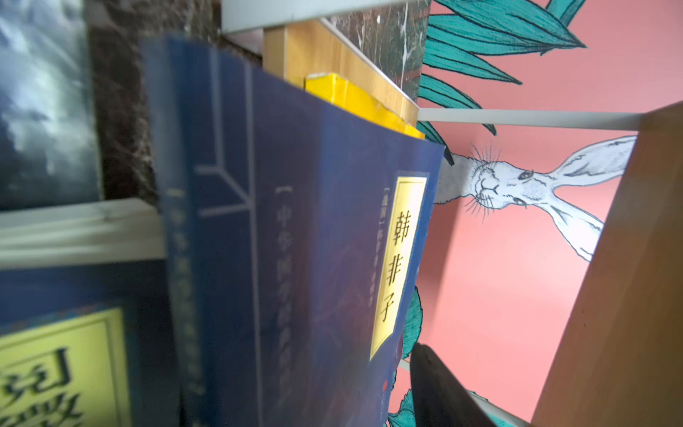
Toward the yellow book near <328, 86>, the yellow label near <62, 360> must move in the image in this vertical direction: up.
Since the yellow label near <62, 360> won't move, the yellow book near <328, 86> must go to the left in the image to meet it.
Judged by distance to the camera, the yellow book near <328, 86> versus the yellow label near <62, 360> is farther.
